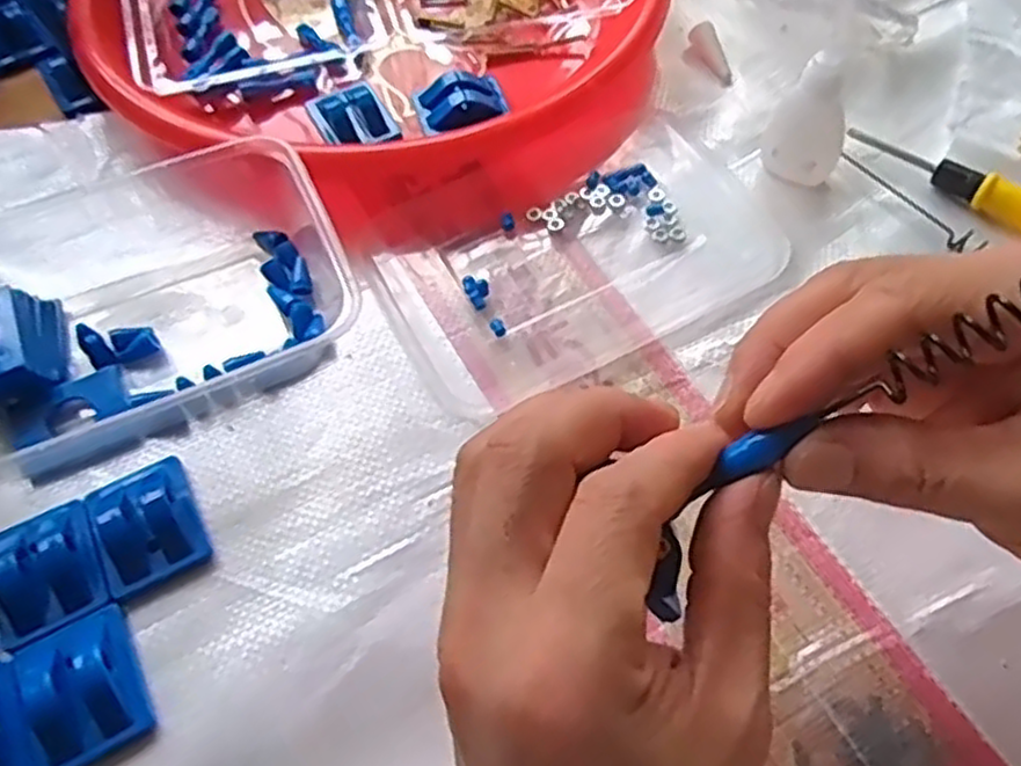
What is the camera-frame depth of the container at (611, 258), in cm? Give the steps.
Edge pixels: (410, 355), (749, 189)
Actual size across the view ≈ 16.6 cm
Size in pixels = √((749 − 410)² + (355 − 189)²) = 377 px
Focal length ≈ 830 px
Distance = focal length × actual size ÷ size in pixels = 830 × 16.6 ÷ 377 = 36.5 cm
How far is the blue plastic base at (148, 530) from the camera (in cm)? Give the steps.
Edge pixels: (125, 477), (169, 582)
Actual size across the view ≈ 4.0 cm
Size in pixels = √((169 − 125)² + (582 − 477)²) = 114 px
Distance = focal length × actual size ÷ size in pixels = 830 × 4.0 ÷ 114 = 29.1 cm
